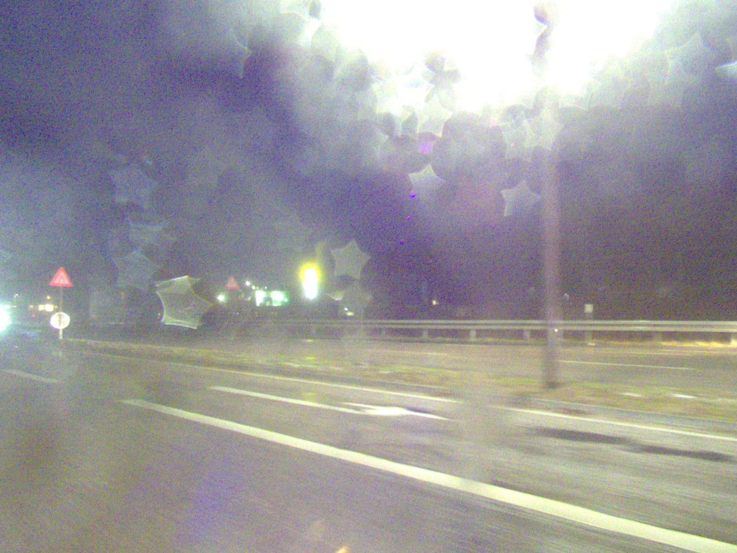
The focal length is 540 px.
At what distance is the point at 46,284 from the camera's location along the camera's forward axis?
70.8 feet

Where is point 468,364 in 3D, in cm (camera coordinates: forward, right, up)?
(1183, 222, -188)

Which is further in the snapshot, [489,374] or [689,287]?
[689,287]

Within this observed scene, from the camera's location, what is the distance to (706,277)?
20332mm

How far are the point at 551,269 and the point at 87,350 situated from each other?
50.0 feet

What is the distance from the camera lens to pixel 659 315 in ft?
61.7

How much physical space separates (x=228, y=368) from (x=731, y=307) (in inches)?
674

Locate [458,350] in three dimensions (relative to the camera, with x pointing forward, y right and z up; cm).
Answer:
(1608, 271, -213)

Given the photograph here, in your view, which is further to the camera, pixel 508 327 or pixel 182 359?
pixel 508 327

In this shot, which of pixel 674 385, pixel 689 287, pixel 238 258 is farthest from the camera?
pixel 238 258

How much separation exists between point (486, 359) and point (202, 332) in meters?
21.3

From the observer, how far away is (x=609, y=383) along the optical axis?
792 cm

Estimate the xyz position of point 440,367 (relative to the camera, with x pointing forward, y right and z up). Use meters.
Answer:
(11.45, 1.53, -1.88)

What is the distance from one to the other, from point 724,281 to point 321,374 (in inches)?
695

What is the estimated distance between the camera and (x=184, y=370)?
38.6 feet

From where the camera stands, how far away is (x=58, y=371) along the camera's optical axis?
469 inches

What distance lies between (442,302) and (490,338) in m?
6.11

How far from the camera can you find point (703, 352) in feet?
44.3

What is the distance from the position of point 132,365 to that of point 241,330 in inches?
787

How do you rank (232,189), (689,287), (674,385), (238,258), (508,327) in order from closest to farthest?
1. (232,189)
2. (674,385)
3. (508,327)
4. (689,287)
5. (238,258)

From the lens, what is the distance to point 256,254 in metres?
28.6

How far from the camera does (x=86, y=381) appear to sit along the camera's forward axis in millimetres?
10451

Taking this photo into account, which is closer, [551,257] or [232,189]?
[232,189]
